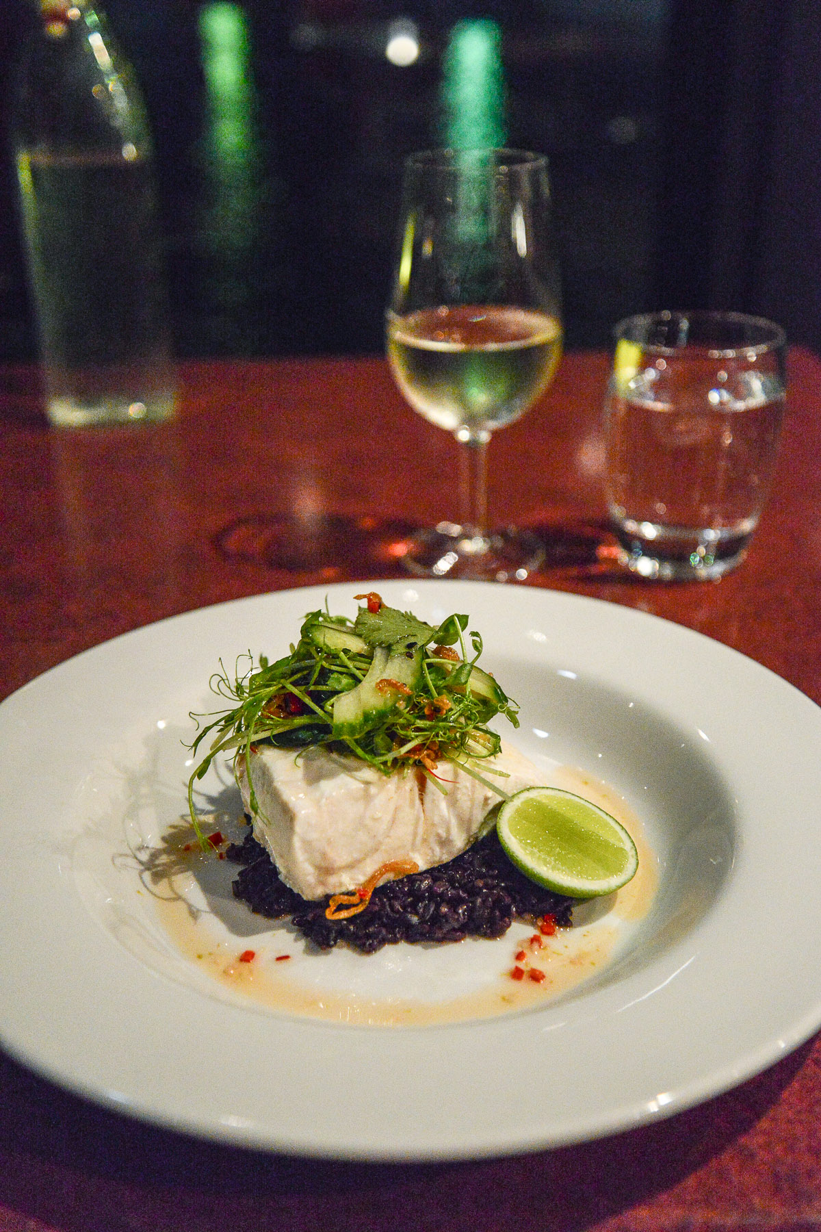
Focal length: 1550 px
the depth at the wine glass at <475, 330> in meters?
Approximately 0.645 metres.
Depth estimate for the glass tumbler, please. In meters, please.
Approximately 0.636 metres.
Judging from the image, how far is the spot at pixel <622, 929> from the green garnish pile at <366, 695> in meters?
Approximately 0.108 metres.
